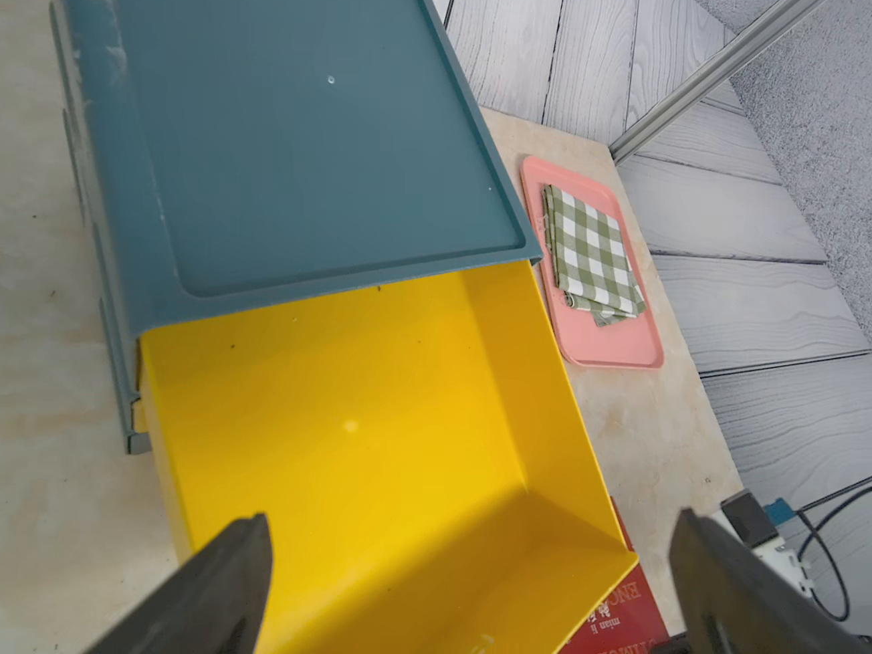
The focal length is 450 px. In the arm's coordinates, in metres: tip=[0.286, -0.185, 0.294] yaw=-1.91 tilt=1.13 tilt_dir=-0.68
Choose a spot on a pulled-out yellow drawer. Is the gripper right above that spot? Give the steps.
Pulled-out yellow drawer: pixel (374, 415)
Going straight down, the gripper lands at: (341, 541)
Gap right in the picture ≈ 0.037 m
Gap up in the picture ≈ 0.058 m
Picture right, in the arm's axes = (cos(yaw), sin(yaw)) = (cos(-1.91), sin(-1.91)) = (-0.333, -0.943)
Picture up, in the arm's axes = (-sin(yaw), cos(yaw)) = (0.943, -0.333)
Move = gap right · picture right + gap up · picture up = 0.037 · (-0.333, -0.943) + 0.058 · (0.943, -0.333) = (0.042, -0.054) m
Goal = tip + move = (0.286, -0.185) + (0.042, -0.054) = (0.328, -0.239) m
Length of the move = √(0.042² + (-0.054)²) = 0.068 m
Lined up (within 0.02 m)? 0.068 ≥ 0.02, so no
